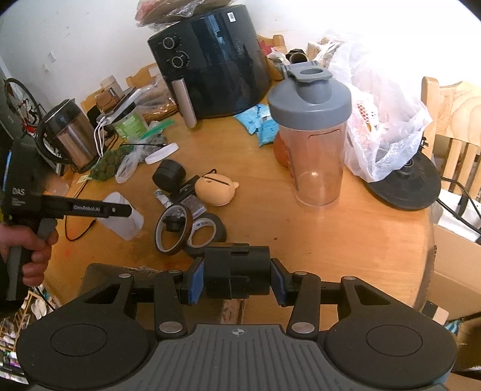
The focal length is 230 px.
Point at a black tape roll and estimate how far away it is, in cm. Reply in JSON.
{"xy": [206, 219], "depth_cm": 35.1}
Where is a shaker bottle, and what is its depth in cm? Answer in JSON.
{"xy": [311, 107], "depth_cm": 18.4}
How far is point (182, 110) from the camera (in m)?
0.503
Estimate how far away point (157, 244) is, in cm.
35.9
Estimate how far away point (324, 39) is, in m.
0.465
